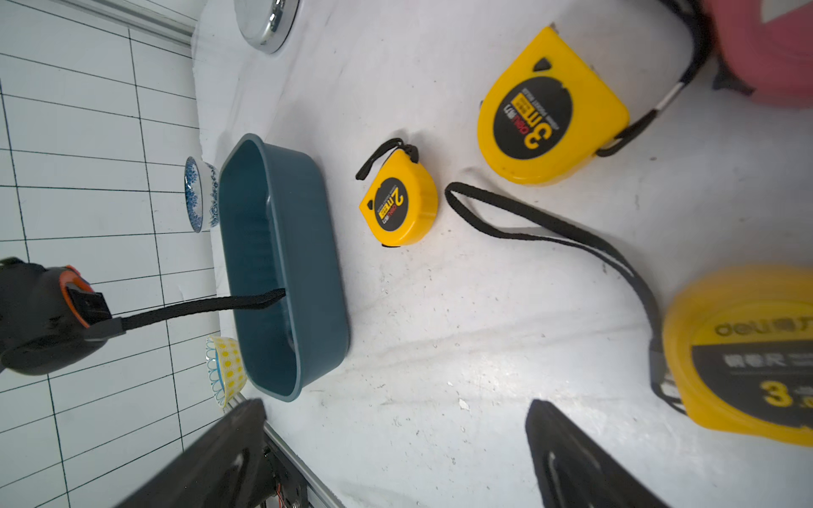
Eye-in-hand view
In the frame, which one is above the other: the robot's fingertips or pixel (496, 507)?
the robot's fingertips
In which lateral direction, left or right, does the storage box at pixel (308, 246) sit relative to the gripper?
left
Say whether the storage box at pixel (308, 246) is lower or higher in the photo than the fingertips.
higher
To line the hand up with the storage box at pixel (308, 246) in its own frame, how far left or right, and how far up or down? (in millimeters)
left: 83mm; down: 23mm
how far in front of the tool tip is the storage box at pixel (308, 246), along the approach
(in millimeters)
~174mm
